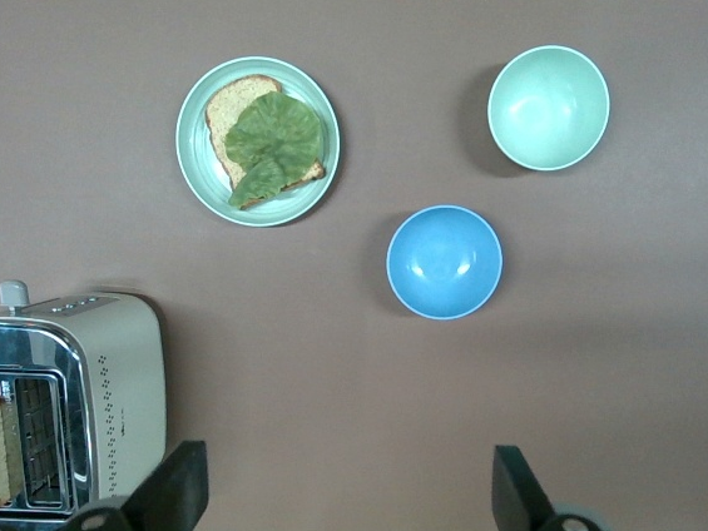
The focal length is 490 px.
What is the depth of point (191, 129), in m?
0.593
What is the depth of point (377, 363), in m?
0.649
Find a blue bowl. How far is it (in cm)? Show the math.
Location: (445, 252)
Edge pixels: (386, 262), (501, 262)
Size in the image = 501 - 386 = 115 px
Actual size ≈ 13.8 cm
Depth = focal length × actual size / size in the image = 490 × 13.8 / 115 = 58.8 cm
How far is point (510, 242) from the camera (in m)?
0.620
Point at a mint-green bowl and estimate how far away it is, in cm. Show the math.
Location: (548, 98)
Edge pixels: (548, 45), (548, 169)
Size in the image = 169 - 45 = 124 px
Actual size ≈ 13.6 cm
Depth = focal length × actual size / size in the image = 490 × 13.6 / 124 = 53.7 cm
